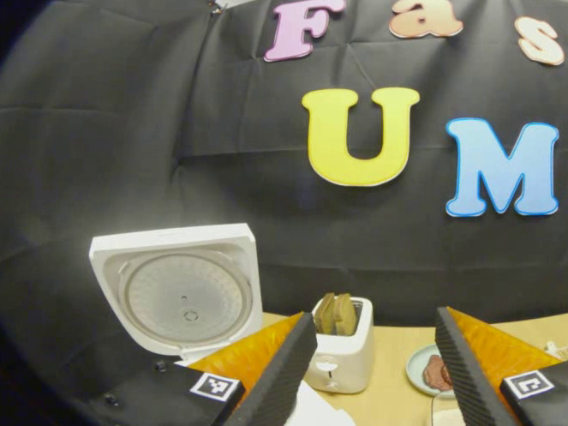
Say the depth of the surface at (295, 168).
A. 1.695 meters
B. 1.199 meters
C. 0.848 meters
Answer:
C
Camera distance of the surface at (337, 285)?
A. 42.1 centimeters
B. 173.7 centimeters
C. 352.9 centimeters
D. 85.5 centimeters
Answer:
D
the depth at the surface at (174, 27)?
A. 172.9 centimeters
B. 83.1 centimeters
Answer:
B
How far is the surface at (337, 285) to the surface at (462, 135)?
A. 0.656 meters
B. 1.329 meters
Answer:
A
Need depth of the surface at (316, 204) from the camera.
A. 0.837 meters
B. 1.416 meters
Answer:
A
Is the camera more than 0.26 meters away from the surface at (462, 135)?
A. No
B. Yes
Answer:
B
